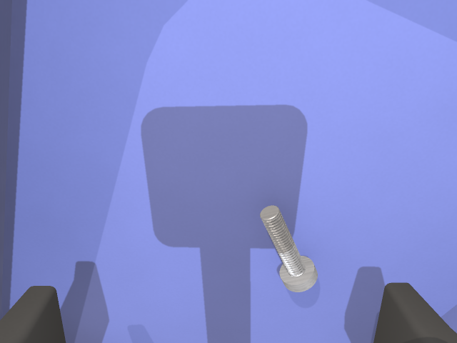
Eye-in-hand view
The arm's lateral step to align the jaws with the tray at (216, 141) is 0.1 cm to the left.
To be in line with the bolt, the fingertips should slide 2.2 cm to the right.
The TCP reaches point (56, 252) after a tool-frame translation of 5.8 cm to the left, 0.1 cm up and 3.3 cm forward.
For the fingers to line up with point (63, 304), the hand should shift 6.3 cm to the left.
Only counting the approach direction, the tray is forward of the fingertip plane by 1.5 cm.
To line up with point (453, 252), the gripper must shift right.
Seen from the wrist camera, the tray sits off the gripper axis vertically, at 4.7 cm up.
Counting only the direction the gripper points, point (453, 252) is ahead of the jaw tips by 1.6 cm.
